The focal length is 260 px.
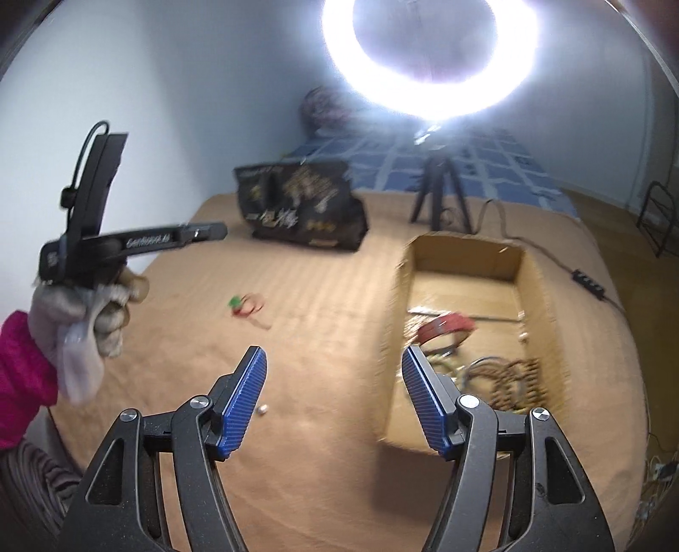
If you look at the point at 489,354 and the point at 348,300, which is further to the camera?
the point at 348,300

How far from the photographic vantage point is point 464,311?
0.967ft

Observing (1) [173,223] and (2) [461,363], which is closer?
(2) [461,363]

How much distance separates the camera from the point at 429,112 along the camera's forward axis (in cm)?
26.4

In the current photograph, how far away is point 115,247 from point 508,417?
225 mm

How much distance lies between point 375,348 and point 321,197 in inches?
9.38

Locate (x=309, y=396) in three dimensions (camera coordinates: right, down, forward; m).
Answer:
(-0.026, 0.122, 0.260)

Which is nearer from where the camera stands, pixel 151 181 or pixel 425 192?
pixel 425 192

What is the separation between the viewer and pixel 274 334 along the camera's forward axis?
327 mm

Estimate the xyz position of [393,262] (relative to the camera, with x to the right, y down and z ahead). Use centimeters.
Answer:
(8.9, -3.0, 39.0)

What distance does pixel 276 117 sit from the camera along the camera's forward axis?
864 millimetres

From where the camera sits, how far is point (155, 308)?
40.4cm

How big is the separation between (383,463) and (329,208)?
34.4 centimetres

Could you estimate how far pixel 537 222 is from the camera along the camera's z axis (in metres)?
0.40

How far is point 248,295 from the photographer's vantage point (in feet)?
1.27

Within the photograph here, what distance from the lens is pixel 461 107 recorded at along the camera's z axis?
0.770 ft

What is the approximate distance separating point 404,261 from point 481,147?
84.7 cm

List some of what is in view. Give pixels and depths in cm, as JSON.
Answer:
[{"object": "small pearl-like bead", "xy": [262, 409], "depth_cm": 25.0}, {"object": "cardboard box", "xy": [463, 251], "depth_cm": 31.9}]
